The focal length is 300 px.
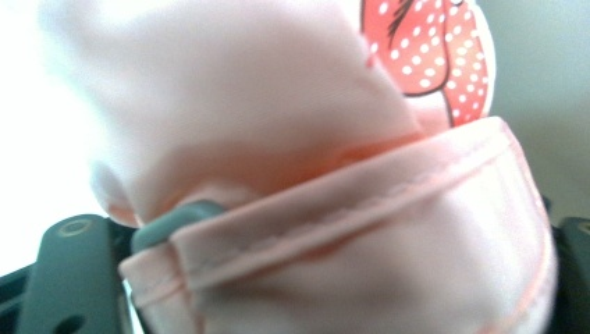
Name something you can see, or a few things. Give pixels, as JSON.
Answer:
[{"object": "pink cloth", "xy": [292, 209]}]

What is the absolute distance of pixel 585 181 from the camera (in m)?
0.153

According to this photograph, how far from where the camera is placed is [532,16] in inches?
6.38
